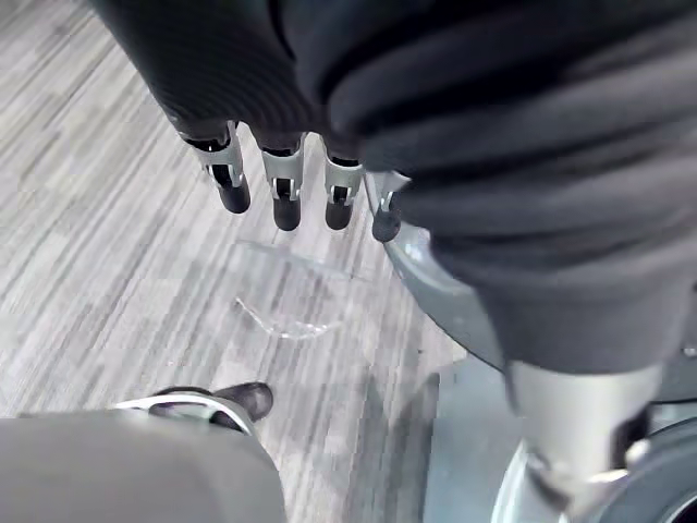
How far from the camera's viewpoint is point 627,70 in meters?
0.059

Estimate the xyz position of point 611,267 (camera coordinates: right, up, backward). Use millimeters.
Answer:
(62, 1, -80)

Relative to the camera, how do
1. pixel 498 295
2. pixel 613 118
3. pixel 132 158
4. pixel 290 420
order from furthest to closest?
1. pixel 132 158
2. pixel 290 420
3. pixel 498 295
4. pixel 613 118

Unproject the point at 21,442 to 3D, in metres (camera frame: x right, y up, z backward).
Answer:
(-0.104, -0.053, -0.100)

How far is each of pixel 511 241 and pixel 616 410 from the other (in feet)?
0.233

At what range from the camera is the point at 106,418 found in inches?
5.55

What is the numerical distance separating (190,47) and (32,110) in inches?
43.15

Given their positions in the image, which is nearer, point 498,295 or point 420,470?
point 498,295

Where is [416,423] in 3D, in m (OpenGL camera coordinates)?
(0.114, -0.290, -0.632)

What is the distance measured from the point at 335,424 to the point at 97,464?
546 millimetres

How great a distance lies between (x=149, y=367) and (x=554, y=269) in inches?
27.10

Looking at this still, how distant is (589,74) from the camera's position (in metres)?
0.061

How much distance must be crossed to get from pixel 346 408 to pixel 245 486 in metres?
0.477

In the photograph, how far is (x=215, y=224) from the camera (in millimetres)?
734

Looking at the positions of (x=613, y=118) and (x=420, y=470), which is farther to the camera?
(x=420, y=470)

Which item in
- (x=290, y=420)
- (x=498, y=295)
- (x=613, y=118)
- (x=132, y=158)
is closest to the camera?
(x=613, y=118)

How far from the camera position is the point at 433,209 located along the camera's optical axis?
10.0 centimetres

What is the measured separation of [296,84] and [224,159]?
70mm

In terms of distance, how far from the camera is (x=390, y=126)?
99 millimetres

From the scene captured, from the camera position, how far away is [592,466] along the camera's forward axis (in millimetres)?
132

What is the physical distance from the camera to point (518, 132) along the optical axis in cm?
7.8

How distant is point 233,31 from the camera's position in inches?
4.21

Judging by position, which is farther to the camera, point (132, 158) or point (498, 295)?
point (132, 158)
